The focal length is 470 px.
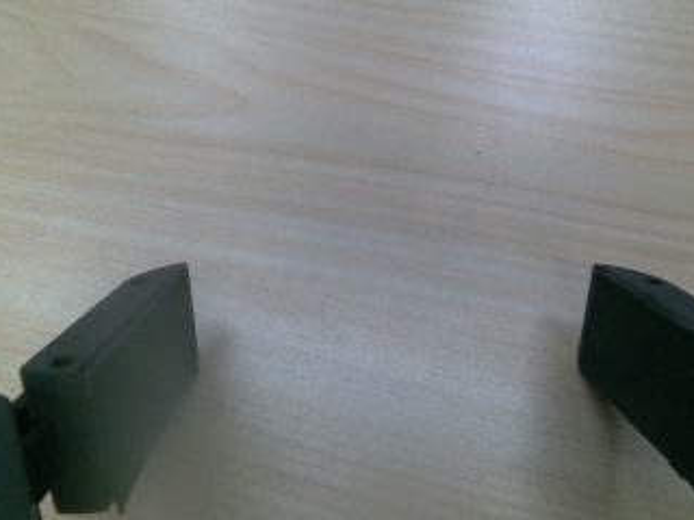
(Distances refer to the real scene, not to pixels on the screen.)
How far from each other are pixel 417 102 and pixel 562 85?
0.155 ft

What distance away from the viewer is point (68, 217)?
0.399 ft

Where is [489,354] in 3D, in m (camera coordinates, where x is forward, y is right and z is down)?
(0.106, 0.032, 0.021)

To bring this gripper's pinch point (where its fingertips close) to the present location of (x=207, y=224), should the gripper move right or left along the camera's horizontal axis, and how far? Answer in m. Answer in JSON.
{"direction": "left", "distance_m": 0.045}

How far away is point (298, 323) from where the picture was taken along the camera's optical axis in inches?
4.29

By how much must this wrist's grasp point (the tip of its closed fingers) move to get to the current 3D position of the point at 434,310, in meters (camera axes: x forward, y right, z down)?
(-0.001, 0.012, 0.006)

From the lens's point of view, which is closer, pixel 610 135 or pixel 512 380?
pixel 512 380

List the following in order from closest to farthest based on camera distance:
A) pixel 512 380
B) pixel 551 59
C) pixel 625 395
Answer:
pixel 625 395 < pixel 512 380 < pixel 551 59

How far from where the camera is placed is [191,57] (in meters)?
0.151

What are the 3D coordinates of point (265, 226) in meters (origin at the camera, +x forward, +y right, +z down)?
(0.121, -0.021, -0.009)

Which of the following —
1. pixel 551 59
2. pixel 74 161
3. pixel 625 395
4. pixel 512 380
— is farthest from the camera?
pixel 551 59

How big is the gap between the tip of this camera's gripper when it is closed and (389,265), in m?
0.007

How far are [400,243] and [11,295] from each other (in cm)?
9.4

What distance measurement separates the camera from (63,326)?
108 millimetres

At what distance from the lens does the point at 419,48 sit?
0.154 meters

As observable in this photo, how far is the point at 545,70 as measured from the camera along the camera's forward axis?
15.0 cm

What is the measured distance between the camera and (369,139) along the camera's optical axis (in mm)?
136

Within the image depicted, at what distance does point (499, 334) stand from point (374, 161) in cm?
5.8

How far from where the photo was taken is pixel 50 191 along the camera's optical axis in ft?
0.411

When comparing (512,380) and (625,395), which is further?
(512,380)

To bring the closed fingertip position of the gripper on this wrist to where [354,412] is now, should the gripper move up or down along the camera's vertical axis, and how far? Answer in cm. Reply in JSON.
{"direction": "down", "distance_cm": 2.6}

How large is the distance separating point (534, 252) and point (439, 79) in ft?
0.212

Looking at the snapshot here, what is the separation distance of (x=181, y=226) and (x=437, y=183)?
0.069m

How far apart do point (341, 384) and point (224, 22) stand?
0.422 feet

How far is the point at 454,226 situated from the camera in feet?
0.402

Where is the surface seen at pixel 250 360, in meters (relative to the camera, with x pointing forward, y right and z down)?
(0.105, -0.021, 0.022)

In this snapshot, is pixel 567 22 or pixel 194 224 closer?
pixel 194 224
